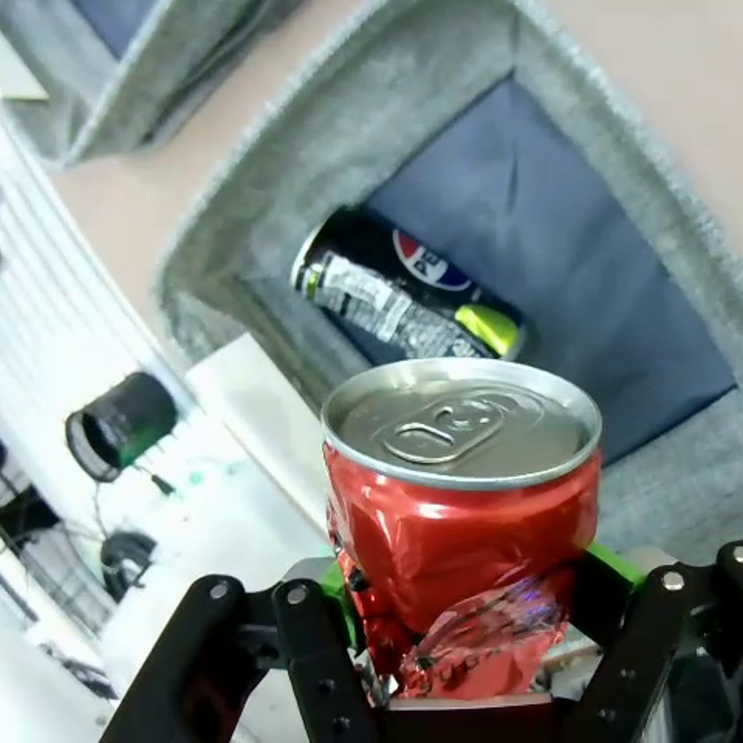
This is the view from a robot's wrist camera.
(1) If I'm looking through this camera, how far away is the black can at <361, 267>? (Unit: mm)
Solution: Roughly 256 mm.
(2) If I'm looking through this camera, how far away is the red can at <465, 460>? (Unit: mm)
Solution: Roughly 112 mm.
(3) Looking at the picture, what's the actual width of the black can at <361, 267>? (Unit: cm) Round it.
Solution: Roughly 5 cm.
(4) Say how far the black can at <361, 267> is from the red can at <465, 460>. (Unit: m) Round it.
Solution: Roughly 0.17 m.
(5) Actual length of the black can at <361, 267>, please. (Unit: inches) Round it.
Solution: Roughly 4 in.
